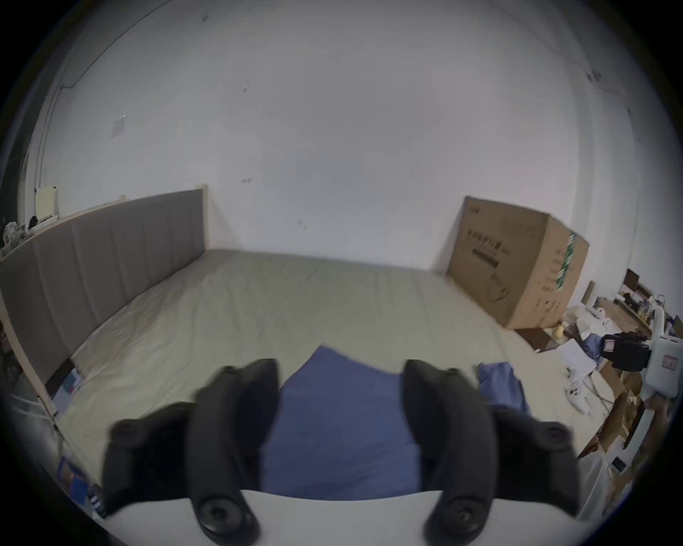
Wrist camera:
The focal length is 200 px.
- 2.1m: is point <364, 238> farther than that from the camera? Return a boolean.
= False
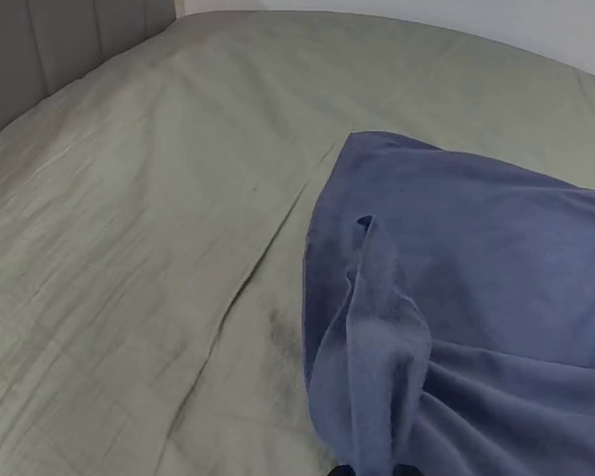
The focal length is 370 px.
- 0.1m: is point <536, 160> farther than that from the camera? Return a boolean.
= True
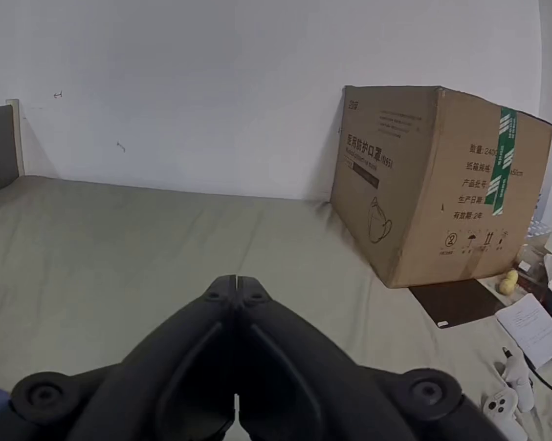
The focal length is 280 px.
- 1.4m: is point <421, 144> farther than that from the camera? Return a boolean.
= False
